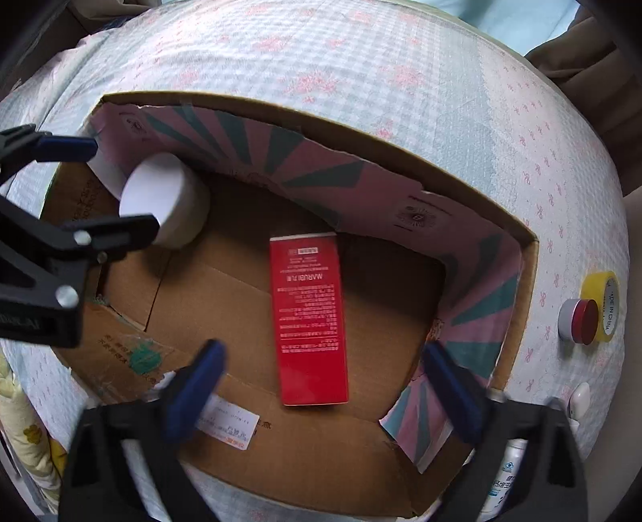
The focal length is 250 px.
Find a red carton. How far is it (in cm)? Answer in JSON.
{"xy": [307, 319], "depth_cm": 13.5}
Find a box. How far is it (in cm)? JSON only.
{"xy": [321, 474], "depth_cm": 9.4}
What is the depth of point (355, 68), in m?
0.19
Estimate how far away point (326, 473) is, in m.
0.10
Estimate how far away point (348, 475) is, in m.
0.10
